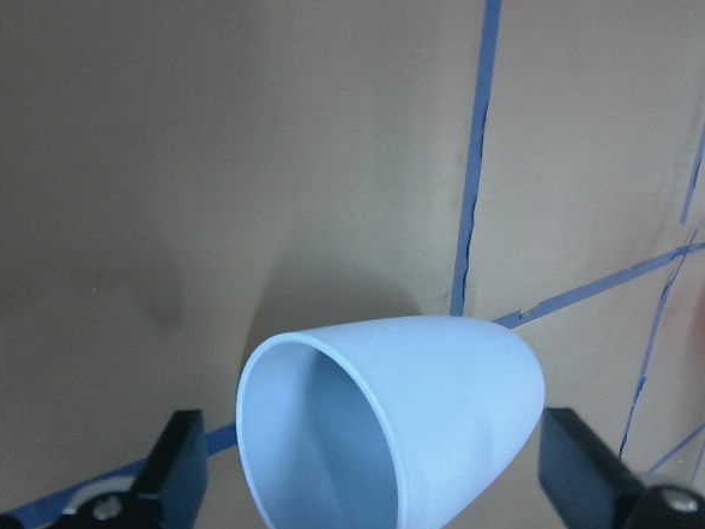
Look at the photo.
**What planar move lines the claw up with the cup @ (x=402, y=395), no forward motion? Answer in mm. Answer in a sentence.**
Aiming the tool tip at the cup without moving forward requires 9 millimeters right and 8 millimeters up.

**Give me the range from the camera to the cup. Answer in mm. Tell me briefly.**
The cup sits 158 millimeters from the camera.

